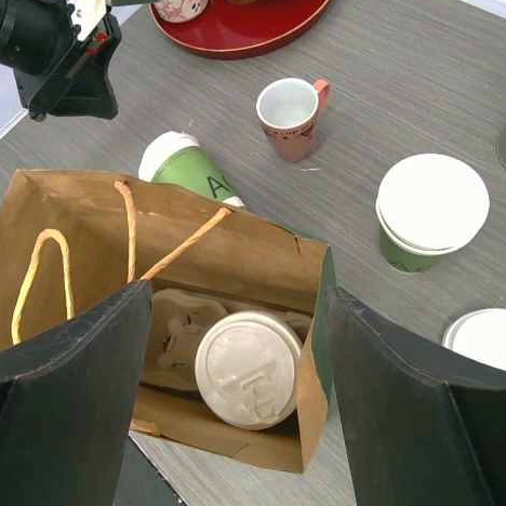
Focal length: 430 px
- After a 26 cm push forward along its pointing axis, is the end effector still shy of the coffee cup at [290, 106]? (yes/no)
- yes
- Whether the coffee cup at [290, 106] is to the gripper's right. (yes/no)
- yes
